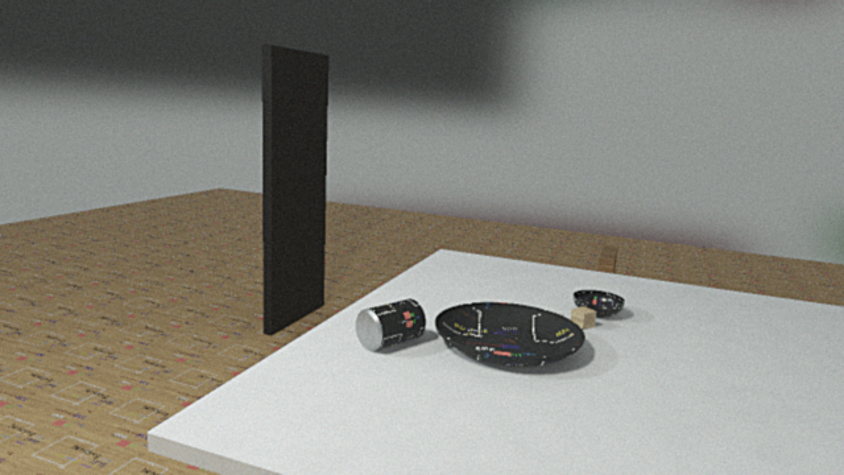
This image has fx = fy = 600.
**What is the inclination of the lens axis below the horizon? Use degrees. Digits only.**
13

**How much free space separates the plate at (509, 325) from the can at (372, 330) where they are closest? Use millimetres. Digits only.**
15

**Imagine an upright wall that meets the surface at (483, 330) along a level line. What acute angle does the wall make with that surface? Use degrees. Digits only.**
88

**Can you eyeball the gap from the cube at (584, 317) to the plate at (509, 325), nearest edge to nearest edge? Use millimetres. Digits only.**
54

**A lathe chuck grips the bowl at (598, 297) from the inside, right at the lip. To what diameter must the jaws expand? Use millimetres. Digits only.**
106

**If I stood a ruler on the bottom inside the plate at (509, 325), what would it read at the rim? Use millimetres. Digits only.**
34

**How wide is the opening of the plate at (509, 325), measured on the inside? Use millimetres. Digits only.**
265

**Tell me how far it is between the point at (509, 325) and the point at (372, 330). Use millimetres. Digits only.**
310

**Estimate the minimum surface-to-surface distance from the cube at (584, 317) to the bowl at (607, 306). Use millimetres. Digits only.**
17

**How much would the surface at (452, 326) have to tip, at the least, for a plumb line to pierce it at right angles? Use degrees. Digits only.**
32

